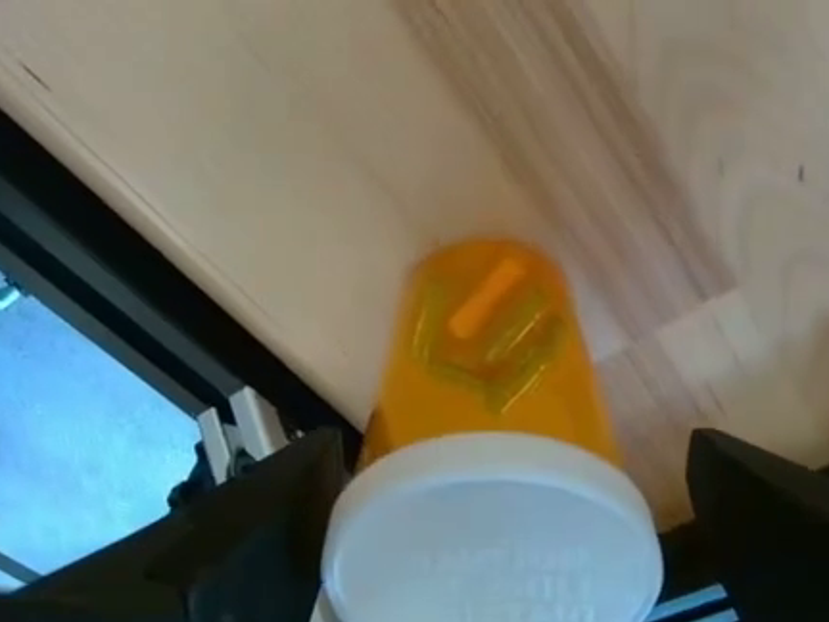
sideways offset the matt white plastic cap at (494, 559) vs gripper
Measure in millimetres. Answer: 7 millimeters to the left
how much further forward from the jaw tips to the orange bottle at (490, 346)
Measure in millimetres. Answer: 10 millimeters
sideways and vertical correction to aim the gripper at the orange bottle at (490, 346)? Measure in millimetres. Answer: 7 millimeters to the left, then 15 millimeters up
